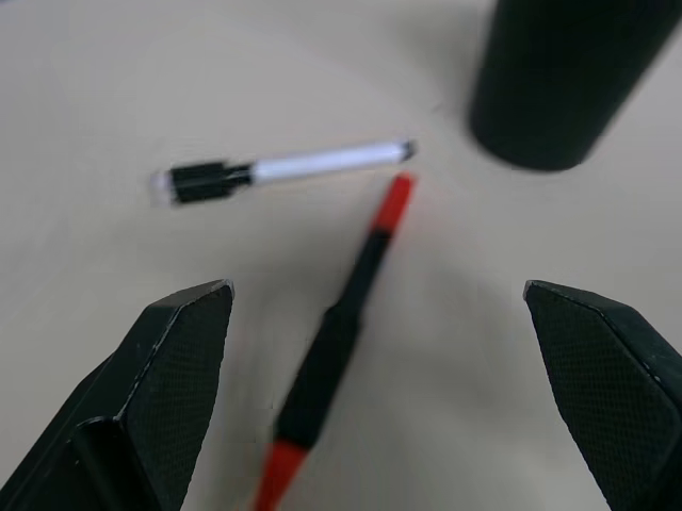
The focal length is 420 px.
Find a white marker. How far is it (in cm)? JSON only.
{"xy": [214, 180], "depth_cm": 16.6}
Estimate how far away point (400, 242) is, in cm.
15.7
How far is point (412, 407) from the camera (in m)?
0.118
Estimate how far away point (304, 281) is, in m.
0.146
